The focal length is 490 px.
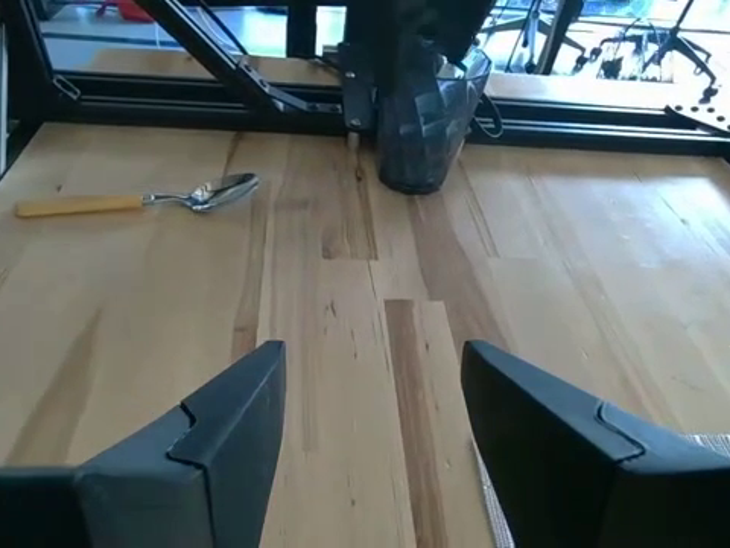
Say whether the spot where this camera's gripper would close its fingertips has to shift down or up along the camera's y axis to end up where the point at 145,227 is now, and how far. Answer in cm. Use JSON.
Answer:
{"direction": "up", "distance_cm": 5.6}

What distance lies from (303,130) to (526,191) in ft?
0.75

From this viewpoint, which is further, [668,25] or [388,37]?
[668,25]

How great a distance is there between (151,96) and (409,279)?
340 millimetres

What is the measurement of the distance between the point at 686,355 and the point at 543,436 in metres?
0.35

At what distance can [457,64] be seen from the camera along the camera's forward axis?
15.75 inches

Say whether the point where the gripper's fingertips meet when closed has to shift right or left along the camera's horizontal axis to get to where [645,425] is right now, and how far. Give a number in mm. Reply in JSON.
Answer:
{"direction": "right", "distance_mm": 36}

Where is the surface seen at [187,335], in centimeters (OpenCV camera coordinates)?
(-11.6, 4.0, 31.3)

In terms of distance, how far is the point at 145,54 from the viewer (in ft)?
1.87

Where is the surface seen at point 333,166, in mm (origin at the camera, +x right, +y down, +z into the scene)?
(-31, -102, 469)

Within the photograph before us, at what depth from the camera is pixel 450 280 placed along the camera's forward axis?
380 mm

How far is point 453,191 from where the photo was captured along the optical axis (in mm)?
464

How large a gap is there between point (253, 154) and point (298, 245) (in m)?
0.14

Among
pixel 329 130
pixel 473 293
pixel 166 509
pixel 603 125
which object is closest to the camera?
pixel 166 509

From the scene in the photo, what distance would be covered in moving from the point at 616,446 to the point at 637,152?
57.8 cm

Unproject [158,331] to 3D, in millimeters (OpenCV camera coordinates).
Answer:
(-135, 37, 312)

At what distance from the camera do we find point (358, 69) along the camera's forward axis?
20.40 inches

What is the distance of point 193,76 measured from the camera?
1.752 ft

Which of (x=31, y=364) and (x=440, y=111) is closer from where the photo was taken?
(x=31, y=364)

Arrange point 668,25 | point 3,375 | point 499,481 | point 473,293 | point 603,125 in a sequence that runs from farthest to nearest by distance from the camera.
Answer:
point 668,25, point 603,125, point 473,293, point 3,375, point 499,481

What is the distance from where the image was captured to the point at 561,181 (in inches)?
19.51

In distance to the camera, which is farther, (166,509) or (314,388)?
(314,388)

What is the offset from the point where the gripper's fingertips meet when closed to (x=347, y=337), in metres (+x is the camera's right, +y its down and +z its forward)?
(-0.015, 0.023, 0.221)

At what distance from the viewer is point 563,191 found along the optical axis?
19.10 inches

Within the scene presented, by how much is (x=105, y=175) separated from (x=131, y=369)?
0.690ft

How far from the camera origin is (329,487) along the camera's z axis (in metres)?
0.26

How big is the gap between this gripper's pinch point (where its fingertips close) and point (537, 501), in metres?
0.04
